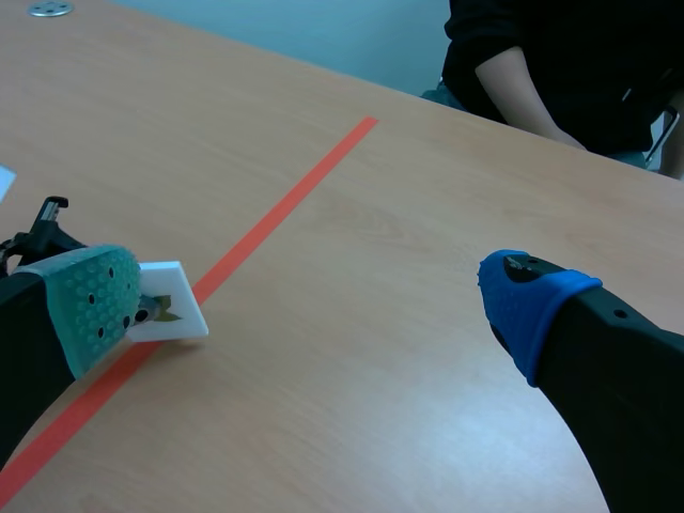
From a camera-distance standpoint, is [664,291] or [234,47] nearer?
[664,291]

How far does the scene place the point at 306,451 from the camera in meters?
0.296

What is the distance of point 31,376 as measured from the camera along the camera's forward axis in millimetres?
86

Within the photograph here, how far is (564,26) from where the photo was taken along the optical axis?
26.21 inches

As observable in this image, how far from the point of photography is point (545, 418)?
0.322 m

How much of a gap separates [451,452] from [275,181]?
337 mm

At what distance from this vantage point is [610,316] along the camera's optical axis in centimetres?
7.6

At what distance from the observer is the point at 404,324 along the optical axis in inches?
14.59

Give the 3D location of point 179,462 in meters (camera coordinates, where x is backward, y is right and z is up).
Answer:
(-0.286, -0.117, -0.144)

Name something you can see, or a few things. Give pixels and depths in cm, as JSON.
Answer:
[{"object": "card", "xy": [172, 305], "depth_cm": 31.5}]

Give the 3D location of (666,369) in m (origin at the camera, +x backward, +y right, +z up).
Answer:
(-0.064, 0.049, -0.018)

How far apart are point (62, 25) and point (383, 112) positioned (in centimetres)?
61.9

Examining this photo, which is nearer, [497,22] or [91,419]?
[91,419]

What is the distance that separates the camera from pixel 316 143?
0.541m

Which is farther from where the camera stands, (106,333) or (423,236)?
(423,236)

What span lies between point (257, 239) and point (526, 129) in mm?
559

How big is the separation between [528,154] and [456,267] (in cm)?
24.1

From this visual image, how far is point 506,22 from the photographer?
2.260ft
